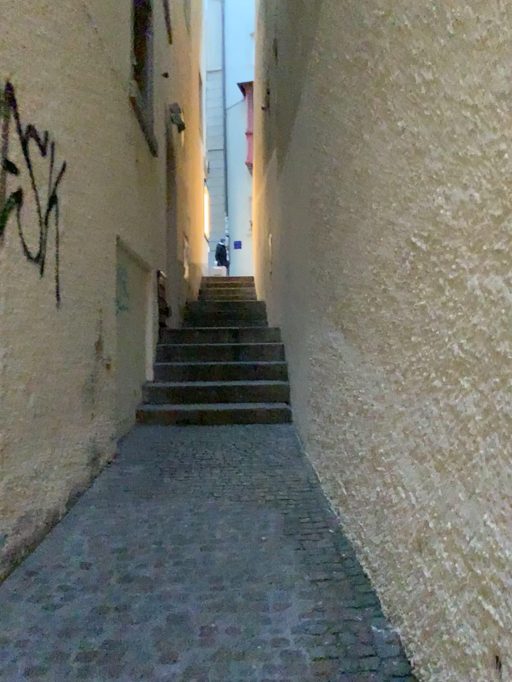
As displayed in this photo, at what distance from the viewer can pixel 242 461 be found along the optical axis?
3.63 metres

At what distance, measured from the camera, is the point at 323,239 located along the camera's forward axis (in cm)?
283

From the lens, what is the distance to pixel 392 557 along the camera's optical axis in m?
1.58

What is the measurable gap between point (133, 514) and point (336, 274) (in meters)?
1.46

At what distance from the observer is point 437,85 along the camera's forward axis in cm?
125

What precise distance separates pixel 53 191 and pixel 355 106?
144 centimetres

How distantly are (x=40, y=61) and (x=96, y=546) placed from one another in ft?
6.73

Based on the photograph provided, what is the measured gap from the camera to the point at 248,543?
231 centimetres

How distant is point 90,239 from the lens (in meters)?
3.36

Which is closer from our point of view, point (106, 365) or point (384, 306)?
point (384, 306)

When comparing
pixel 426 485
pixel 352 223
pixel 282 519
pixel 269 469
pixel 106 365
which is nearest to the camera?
pixel 426 485

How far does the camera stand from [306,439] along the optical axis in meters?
3.72

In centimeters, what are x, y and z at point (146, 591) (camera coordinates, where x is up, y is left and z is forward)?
(-87, 37, 191)

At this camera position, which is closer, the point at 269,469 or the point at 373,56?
the point at 373,56

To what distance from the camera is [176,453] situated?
3889 millimetres

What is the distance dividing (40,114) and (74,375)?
1.33m

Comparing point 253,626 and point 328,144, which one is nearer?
point 253,626

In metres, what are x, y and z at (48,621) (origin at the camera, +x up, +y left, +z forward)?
(-0.88, 0.64, 1.74)

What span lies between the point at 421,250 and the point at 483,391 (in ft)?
1.37

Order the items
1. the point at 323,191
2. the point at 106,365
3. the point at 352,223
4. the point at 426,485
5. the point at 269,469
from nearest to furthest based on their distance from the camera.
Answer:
the point at 426,485, the point at 352,223, the point at 323,191, the point at 269,469, the point at 106,365

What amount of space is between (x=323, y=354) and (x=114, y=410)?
1969 millimetres

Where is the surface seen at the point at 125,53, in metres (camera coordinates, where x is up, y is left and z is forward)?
(2.22, 1.02, 4.47)

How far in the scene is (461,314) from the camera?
1143 millimetres
